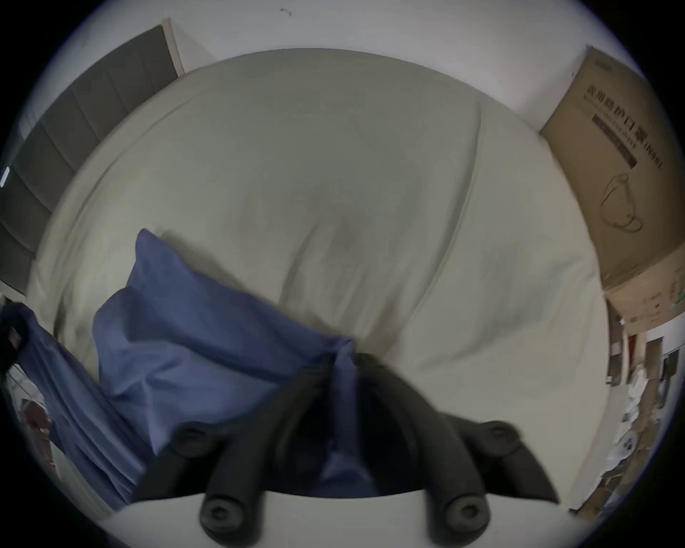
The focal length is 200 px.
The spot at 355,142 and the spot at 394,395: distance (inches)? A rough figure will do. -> Best guess: 7 inches.
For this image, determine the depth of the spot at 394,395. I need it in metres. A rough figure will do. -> That's 0.07 metres.
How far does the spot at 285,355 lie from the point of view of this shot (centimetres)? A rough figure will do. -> Roughly 10 centimetres from the viewpoint.
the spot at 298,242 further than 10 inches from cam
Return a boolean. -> False
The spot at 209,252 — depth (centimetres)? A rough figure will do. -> The spot at 209,252 sits about 11 centimetres away.
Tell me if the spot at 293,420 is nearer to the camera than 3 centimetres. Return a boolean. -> False
